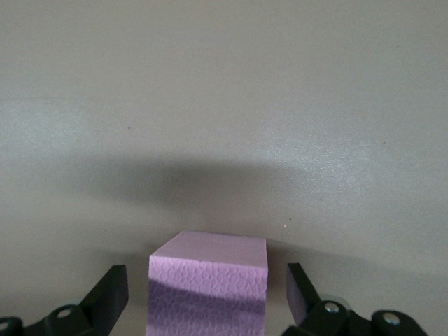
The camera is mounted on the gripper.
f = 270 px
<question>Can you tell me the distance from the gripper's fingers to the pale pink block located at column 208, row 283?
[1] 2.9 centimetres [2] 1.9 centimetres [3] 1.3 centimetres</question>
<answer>[1]</answer>
